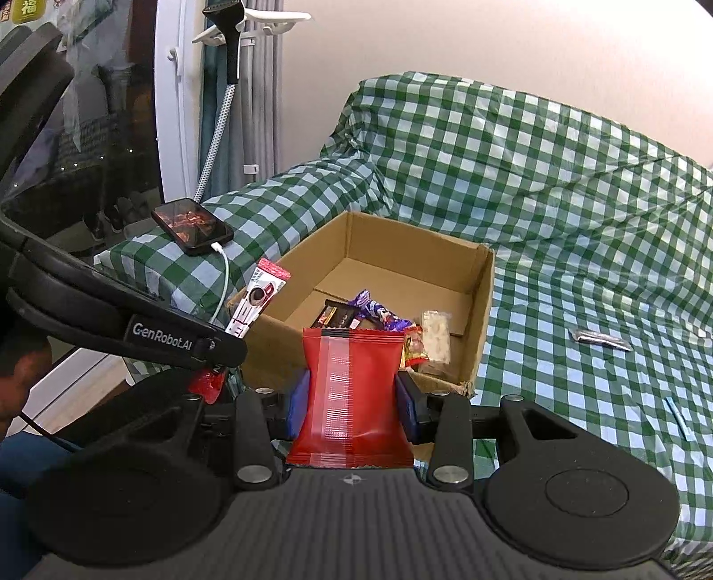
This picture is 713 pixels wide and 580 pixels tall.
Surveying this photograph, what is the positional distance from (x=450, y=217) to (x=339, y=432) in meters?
0.771

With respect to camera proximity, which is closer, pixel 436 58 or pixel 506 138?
pixel 506 138

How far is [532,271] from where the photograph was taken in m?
0.726

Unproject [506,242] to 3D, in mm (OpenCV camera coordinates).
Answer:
(368, -138, 740)

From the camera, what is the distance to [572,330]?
561 mm

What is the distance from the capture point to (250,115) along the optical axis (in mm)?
863

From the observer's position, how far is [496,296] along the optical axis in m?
0.653

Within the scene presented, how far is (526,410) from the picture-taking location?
0.080 m

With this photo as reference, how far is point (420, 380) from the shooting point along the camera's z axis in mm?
296

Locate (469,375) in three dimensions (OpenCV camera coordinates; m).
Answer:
(0.116, 0.076, 0.315)

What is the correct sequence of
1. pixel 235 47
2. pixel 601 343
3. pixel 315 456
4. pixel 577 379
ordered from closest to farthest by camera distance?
pixel 315 456, pixel 577 379, pixel 601 343, pixel 235 47

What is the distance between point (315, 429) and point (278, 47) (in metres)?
1.273

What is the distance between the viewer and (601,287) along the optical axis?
0.665 m

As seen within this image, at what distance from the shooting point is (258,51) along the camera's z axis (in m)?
0.845

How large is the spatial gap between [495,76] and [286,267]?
0.817 metres

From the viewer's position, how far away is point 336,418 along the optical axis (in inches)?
5.08

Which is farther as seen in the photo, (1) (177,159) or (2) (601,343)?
(1) (177,159)

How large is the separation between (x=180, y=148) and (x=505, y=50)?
3.719ft

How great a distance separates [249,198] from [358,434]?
51.1cm

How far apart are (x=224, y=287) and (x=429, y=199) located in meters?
0.599

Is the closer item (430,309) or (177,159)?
(430,309)

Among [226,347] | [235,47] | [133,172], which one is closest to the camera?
[226,347]

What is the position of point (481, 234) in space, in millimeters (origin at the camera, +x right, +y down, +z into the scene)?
(312, -158, 762)
